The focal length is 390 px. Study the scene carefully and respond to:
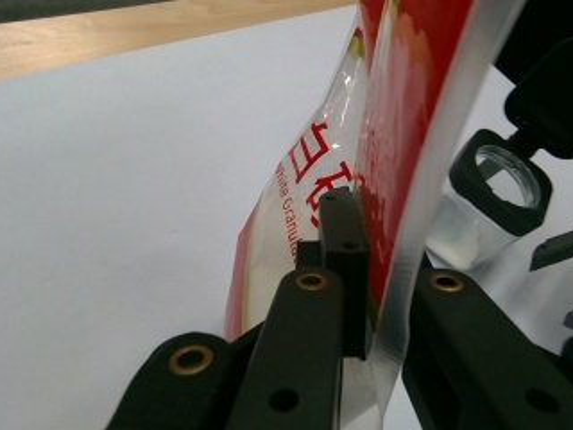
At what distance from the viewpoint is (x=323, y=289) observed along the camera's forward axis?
0.074 meters

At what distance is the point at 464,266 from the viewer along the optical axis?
0.301 metres

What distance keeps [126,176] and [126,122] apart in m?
0.049

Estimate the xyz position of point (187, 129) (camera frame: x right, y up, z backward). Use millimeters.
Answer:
(-77, 66, -310)

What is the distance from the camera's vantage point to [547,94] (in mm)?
266

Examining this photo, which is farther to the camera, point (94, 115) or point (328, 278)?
point (94, 115)

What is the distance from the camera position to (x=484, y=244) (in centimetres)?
27.8

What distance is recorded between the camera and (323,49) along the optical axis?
0.423m

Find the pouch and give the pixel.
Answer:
(401, 135)

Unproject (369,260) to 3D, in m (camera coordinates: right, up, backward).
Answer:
(0.019, -0.010, -0.085)

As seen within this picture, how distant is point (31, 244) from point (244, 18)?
318mm

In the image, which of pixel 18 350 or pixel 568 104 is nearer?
pixel 18 350

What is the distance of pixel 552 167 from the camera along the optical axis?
43.6 centimetres

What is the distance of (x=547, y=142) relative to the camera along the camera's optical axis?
28.2 centimetres

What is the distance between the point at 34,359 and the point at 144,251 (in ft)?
0.254

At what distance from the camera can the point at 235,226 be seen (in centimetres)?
27.8

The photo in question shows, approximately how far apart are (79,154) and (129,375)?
0.491 feet

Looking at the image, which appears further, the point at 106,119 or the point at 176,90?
the point at 176,90
